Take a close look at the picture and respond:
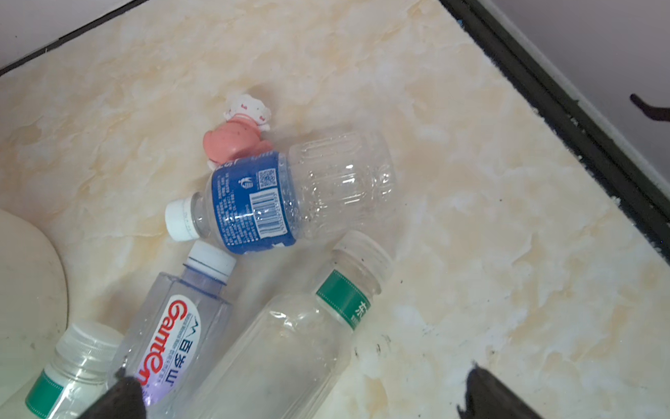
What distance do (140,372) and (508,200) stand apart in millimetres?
275

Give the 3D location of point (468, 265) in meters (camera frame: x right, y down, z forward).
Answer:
(0.094, 0.037, 0.258)

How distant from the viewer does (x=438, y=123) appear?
0.972ft

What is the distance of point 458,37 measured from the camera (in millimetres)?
321

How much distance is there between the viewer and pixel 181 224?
0.782ft

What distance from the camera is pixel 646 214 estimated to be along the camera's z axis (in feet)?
0.91

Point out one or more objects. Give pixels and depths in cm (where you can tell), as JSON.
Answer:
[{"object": "Ganten bottle", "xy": [172, 328], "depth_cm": 20.9}, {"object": "small pink toy", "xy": [239, 136], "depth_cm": 26.9}, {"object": "clear green-labelled bottle", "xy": [277, 364]}]

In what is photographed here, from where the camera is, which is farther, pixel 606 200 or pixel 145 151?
pixel 145 151

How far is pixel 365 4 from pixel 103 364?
366 millimetres

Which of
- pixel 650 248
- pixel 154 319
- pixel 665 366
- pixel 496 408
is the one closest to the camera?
pixel 496 408

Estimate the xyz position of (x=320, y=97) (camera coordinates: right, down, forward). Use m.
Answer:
(-0.015, -0.096, 0.313)

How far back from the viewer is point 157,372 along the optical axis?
0.659 feet

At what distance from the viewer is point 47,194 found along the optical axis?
12.13 inches

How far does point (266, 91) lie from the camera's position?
0.32 m

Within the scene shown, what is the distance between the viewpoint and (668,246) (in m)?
0.27

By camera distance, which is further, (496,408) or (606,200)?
(606,200)

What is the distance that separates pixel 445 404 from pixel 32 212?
0.38 metres

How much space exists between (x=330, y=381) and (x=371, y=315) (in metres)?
0.05
